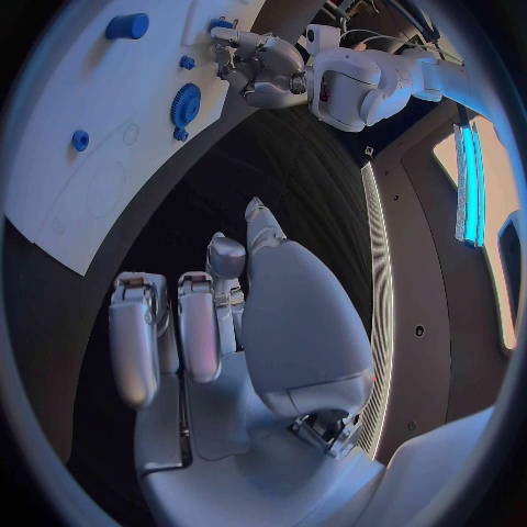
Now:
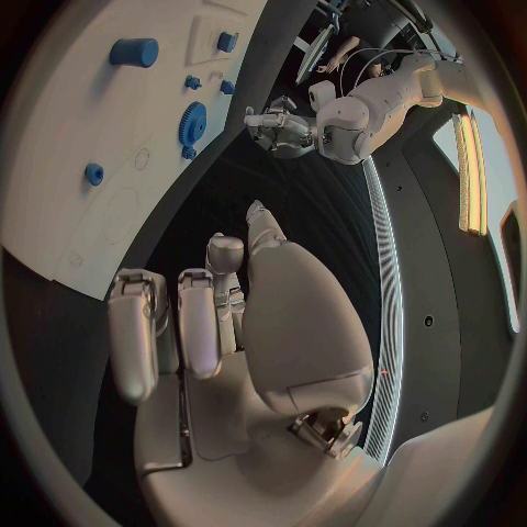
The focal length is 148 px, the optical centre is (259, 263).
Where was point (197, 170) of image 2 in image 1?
[189, 156]
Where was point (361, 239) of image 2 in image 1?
[355, 244]
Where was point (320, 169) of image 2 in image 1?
[317, 171]
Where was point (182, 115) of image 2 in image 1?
[175, 95]
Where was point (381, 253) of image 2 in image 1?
[375, 259]
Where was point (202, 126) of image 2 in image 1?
[195, 109]
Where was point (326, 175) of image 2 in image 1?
[324, 177]
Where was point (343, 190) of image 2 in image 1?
[339, 194]
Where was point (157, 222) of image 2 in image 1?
[145, 203]
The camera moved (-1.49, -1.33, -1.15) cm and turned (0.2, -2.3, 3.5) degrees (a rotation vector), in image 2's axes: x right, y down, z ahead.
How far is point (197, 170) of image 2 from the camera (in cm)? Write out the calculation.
Same point in image 1: (189, 156)
Lens distortion: too large to triangulate
Depth ~ 32.1 cm
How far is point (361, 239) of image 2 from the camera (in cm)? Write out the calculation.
Same point in image 1: (355, 244)
Lens distortion: too large to triangulate
Depth ~ 120.3 cm
